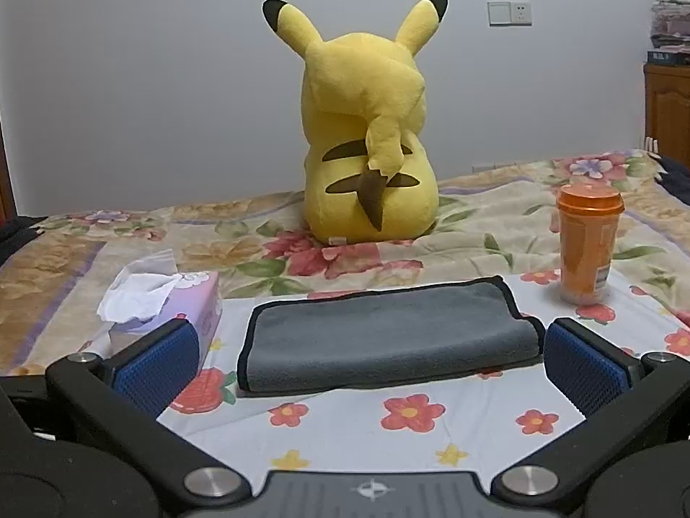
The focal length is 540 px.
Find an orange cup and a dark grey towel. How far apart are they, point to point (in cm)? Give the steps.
Orange cup: at (587, 209), depth ~ 55.4 cm
Dark grey towel: at (443, 330), depth ~ 53.2 cm
Gap in the image plane ~ 20.3 cm
Depth gap = 55.4 - 53.2 = 2.2 cm
Straight-line distance = sqrt(gap in the image plane**2 + depth gap**2) = sqrt(20.3**2 + 2.2**2) = 20.4 cm
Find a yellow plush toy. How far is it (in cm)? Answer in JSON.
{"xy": [371, 186], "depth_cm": 82.8}
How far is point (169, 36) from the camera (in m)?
1.684
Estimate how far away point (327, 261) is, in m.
0.809
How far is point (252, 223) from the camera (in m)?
1.019
